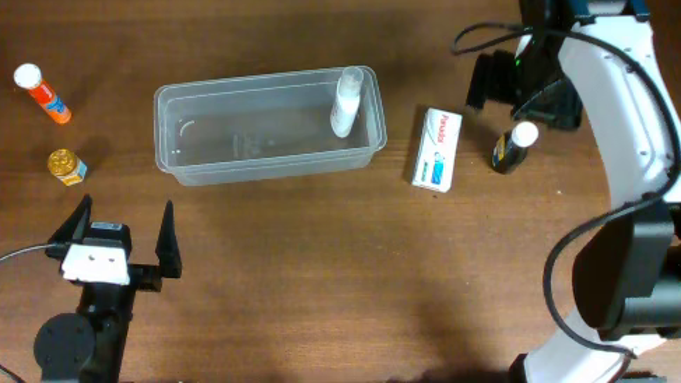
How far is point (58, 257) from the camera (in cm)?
71.3
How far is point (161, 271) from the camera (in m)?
0.737
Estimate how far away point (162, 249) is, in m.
0.701
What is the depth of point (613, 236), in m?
0.468
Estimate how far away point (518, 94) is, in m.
0.725
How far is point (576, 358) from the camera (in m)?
0.581
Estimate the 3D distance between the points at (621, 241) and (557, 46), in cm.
20.2
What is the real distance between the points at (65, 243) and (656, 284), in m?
0.572
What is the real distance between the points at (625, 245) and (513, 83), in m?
0.304
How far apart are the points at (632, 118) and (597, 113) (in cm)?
4.0
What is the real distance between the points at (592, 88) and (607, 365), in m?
0.248
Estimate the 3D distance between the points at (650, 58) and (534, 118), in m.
0.217
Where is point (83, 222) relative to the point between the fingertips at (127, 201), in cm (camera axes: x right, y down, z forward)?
-5.2, 2.4, -0.5
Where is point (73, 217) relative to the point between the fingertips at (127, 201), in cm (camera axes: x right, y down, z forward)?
-5.5, 1.4, -3.0
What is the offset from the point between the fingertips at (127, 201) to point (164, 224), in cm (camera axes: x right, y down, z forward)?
5.0, 2.2, -3.4
